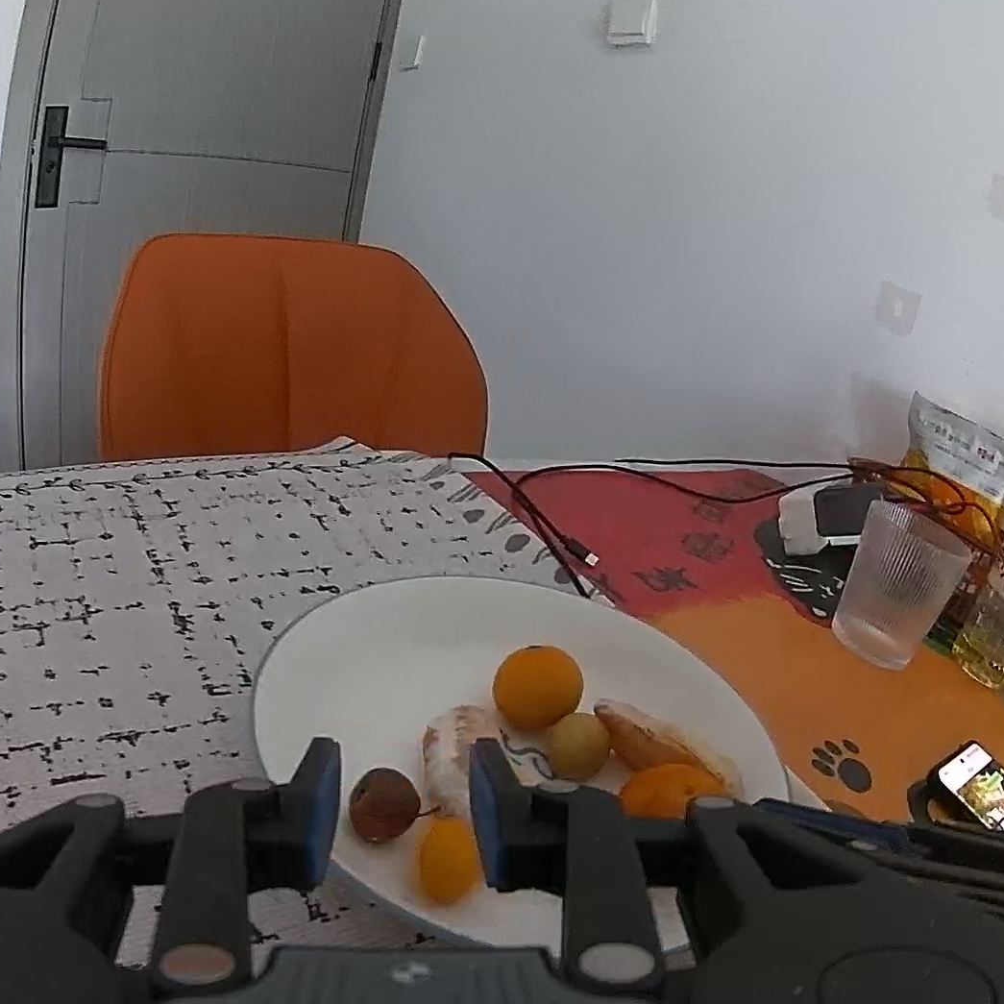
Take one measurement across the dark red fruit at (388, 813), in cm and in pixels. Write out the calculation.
Real size ≈ 2.3 cm
Edges: (357, 782), (406, 831)
Apparent size = √((406 − 357)² + (831 − 782)²) = 69 px
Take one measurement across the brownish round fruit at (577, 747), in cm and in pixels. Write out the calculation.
Real size ≈ 2.6 cm
Edges: (546, 759), (608, 736)
Apparent size = √((608 − 546)² + (759 − 736)²) = 66 px
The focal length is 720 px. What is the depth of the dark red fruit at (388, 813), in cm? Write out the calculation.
Distance from the camera = focal length × real size ÷ apparent size = 720 × 2.3 ÷ 69 = 24.0 cm
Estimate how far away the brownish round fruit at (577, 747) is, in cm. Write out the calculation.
Distance from the camera = focal length × real size ÷ apparent size = 720 × 2.6 ÷ 66 = 28.4 cm
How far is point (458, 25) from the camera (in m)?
1.183
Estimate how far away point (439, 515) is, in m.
0.481
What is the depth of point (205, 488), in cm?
46.5
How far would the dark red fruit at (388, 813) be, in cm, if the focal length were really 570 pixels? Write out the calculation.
Distance from the camera = focal length × real size ÷ apparent size = 570 × 2.3 ÷ 69 = 19.0 cm
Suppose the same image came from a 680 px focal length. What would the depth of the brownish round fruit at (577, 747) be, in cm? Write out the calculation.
Distance from the camera = focal length × real size ÷ apparent size = 680 × 2.6 ÷ 66 = 26.8 cm
